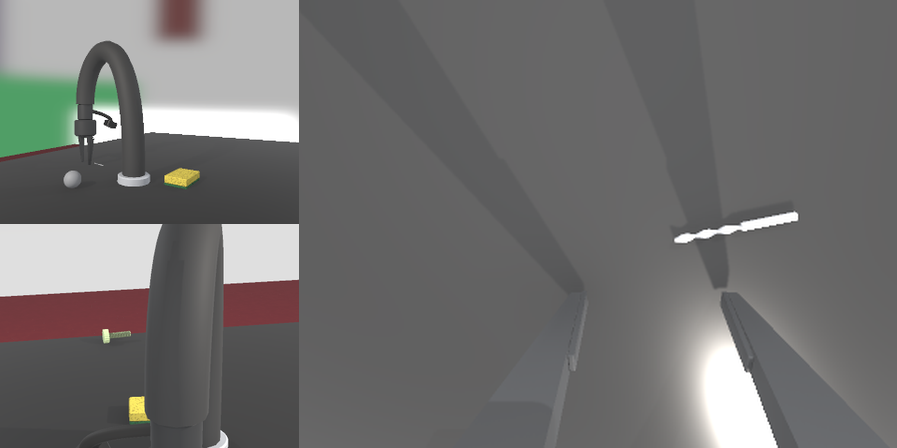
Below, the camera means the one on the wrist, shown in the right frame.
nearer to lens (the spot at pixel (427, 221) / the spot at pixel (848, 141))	the spot at pixel (848, 141)
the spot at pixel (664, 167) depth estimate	5.0 inches
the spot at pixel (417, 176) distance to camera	5.3 inches
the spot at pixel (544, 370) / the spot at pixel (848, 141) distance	5.5 inches
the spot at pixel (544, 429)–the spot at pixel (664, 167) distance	3.7 inches
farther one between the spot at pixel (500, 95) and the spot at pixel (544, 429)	the spot at pixel (500, 95)
